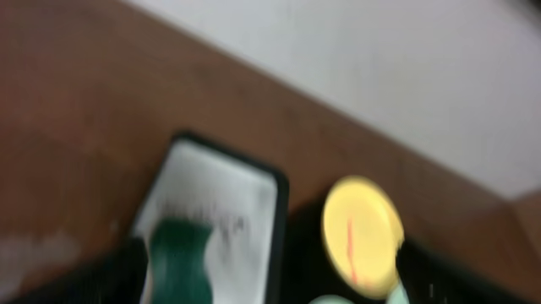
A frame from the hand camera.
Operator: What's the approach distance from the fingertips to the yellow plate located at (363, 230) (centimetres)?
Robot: Approximately 30.8 cm.
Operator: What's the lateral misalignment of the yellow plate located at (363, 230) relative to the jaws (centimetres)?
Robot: Close to 16.5 cm right.
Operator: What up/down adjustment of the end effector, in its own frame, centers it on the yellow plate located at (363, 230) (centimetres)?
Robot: Move 26.9 cm down.
